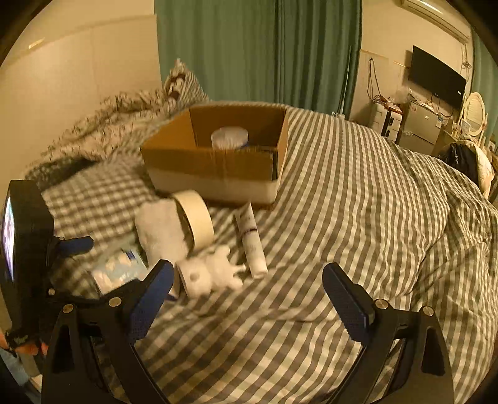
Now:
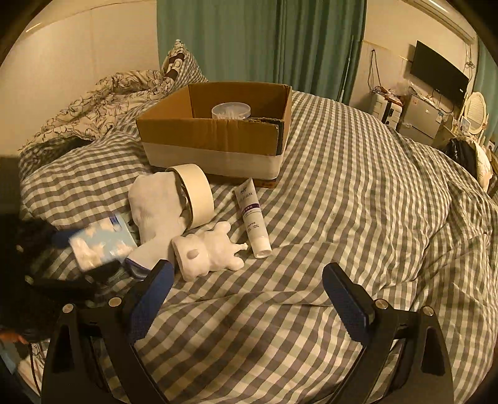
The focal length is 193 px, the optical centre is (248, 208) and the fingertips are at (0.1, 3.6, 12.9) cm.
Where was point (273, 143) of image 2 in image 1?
[269, 170]
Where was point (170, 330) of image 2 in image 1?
[175, 343]
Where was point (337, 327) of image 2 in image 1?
[329, 341]
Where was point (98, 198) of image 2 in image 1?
[107, 221]
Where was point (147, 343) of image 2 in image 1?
[154, 354]
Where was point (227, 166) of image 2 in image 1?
[226, 191]
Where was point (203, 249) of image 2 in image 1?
[205, 271]
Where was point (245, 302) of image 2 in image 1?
[242, 318]
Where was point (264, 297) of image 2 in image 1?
[260, 314]
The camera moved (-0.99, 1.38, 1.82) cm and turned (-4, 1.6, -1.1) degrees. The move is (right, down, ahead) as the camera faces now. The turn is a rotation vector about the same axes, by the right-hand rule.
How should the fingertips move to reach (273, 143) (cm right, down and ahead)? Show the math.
In image 1: (269, 170)
Lens distortion: too large to triangulate
Depth by eye: about 22.2 cm
Right of the camera: about 3.0 cm
Down from the camera: about -7.8 cm
From the fingertips = (right, down, depth) - fingertips = (3.0, -7.8, 22.2) - (0.1, 3.6, 12.9) = (2.9, -11.4, 9.3) cm
Would the fingertips close on that exact spot? no
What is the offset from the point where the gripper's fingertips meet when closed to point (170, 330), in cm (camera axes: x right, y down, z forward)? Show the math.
In image 1: (175, 343)
Lens distortion: too large to triangulate
Depth by eye: about 12.8 cm
Right of the camera: about -6.6 cm
Down from the camera: about 10.3 cm
From the fingertips = (right, down, depth) - fingertips = (-6.6, 10.3, 12.8) - (0.1, 3.6, 12.9) = (-6.7, 6.7, -0.1) cm
Would the fingertips close on that exact spot? no
